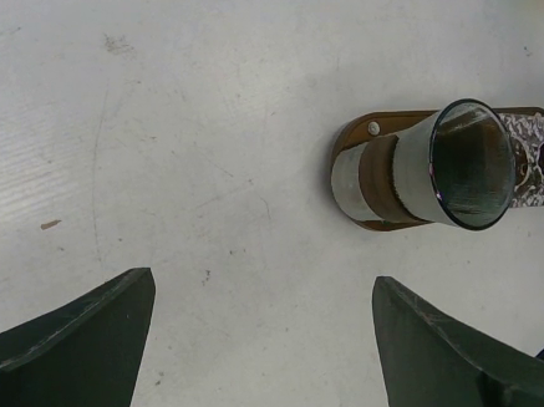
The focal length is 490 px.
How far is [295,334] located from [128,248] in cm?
15.2

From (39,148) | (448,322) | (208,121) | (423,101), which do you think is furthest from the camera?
(423,101)

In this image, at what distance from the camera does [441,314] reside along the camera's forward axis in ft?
0.34

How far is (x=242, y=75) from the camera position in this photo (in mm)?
384

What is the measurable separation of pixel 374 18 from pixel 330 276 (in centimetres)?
23.6

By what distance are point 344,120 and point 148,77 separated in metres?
0.17

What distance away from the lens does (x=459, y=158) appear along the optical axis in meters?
0.35

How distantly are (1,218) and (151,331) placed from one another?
12.2cm

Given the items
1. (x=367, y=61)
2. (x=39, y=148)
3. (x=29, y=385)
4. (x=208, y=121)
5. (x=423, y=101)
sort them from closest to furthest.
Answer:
(x=29, y=385) → (x=39, y=148) → (x=208, y=121) → (x=367, y=61) → (x=423, y=101)

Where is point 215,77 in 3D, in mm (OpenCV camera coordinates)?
(-42, -94, 373)

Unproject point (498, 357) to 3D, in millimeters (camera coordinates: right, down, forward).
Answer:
(40, 27, 83)

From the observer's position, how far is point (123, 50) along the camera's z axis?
342mm

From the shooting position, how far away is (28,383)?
7.7cm

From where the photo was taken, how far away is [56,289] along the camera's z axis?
0.31 m

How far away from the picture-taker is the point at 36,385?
80mm

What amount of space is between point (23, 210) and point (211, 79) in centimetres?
16.1

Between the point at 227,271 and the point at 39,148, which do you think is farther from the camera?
the point at 227,271

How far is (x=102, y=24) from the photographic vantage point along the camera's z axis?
13.24 inches

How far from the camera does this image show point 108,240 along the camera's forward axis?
331 millimetres

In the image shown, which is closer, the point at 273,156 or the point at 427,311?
the point at 427,311

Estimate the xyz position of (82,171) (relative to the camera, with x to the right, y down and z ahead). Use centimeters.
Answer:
(-12.5, -2.1, 32.5)

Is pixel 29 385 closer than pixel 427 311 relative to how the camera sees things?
Yes

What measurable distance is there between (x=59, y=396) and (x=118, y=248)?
0.835ft
